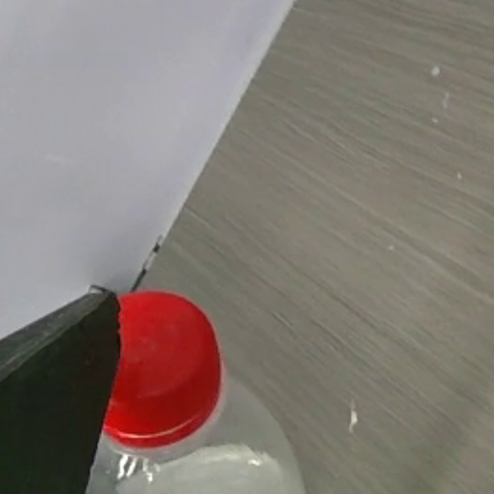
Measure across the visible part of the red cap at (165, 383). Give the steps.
Real span ≈ 3.1 cm
Edge pixels: (157, 445), (177, 296)
Apparent span = √((177 - 157)² + (445 - 296)²) = 150 px
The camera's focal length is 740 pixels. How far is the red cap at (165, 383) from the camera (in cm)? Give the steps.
Distance from the camera = focal length × real span / apparent span = 740 × 3.1 / 150 = 15.3 cm
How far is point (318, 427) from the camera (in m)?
0.540
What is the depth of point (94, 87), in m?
0.714
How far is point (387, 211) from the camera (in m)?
0.560
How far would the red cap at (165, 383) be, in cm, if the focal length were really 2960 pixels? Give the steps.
Distance from the camera = focal length × real span / apparent span = 2960 × 3.1 / 150 = 61.2 cm
